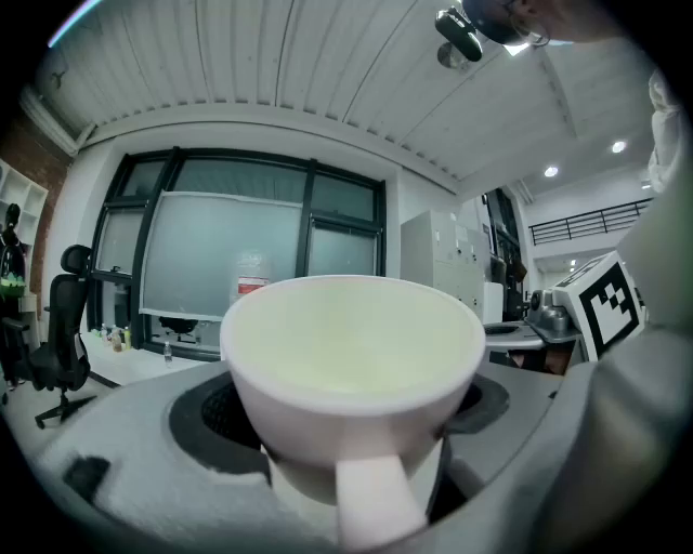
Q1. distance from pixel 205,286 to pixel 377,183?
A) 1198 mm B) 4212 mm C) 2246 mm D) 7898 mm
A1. C

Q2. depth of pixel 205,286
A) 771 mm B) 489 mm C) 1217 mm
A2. C

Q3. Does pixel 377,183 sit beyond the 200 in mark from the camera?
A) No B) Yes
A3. A

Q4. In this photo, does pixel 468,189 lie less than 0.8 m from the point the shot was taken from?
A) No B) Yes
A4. A

